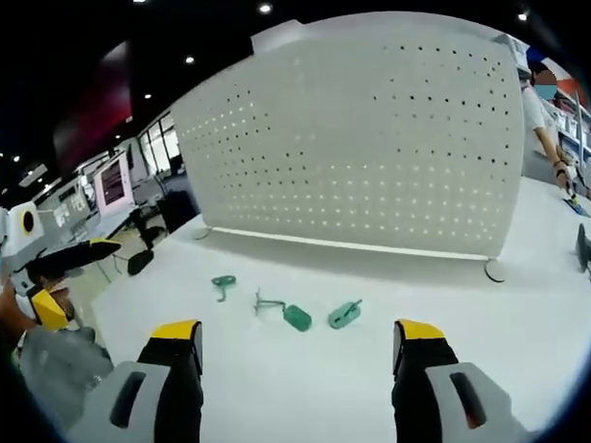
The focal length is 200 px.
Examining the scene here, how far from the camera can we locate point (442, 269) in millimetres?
260

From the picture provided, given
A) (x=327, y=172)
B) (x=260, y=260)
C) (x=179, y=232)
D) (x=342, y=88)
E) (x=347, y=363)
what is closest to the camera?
(x=347, y=363)

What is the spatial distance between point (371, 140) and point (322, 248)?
0.215 metres

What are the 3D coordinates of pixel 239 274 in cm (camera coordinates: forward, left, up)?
(35.5, 10.4, -9.8)

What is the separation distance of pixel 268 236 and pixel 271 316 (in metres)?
0.218

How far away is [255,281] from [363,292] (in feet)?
0.582

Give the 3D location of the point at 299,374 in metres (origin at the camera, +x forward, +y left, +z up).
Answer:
(0.177, -0.004, -0.168)

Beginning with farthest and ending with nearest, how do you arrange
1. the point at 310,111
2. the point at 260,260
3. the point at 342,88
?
the point at 260,260
the point at 310,111
the point at 342,88

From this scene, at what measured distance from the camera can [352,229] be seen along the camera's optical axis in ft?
1.139

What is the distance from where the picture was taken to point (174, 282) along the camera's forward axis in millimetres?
360

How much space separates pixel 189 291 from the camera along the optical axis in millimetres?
330

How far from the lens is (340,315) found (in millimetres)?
234

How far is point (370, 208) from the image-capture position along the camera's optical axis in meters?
0.312

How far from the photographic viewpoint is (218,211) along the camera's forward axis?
0.494 metres

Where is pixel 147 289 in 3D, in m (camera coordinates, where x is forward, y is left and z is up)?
(0.350, 0.337, -0.149)

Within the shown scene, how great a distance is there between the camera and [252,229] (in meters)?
0.466

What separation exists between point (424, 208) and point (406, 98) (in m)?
0.166

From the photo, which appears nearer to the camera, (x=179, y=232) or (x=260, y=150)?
(x=260, y=150)

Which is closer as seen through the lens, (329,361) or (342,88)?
(329,361)

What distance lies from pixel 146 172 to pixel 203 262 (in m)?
6.200

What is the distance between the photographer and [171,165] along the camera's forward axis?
2431 mm

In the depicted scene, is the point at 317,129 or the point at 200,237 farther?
the point at 200,237

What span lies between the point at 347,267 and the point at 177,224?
8.674ft
